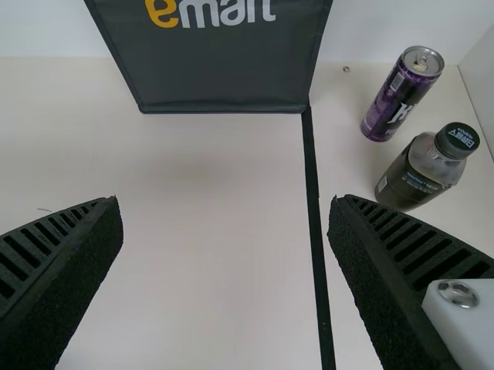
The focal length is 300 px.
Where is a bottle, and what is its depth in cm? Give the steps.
Location: (429, 166)
Opposite edges: (405, 148), (450, 186)
Apparent size = √((450 - 405)² + (186 - 148)²) = 59 px
Physical size ≈ 6.8 cm
Depth = focal length · physical size / apparent size = 300 · 6.8 / 59 = 34.6 cm
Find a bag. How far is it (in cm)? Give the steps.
Location: (189, 55)
Opposite edges: (113, 56), (316, 56)
Apparent size = 316 - 113 = 203 px
Physical size ≈ 28.7 cm
Depth = focal length · physical size / apparent size = 300 · 28.7 / 203 = 42.4 cm
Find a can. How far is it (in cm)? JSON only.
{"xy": [419, 67], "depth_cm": 39.0}
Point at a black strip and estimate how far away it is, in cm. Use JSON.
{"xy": [326, 346], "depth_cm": 38.3}
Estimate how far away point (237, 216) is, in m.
0.455
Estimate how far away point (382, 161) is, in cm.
50.0
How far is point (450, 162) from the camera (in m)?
0.338
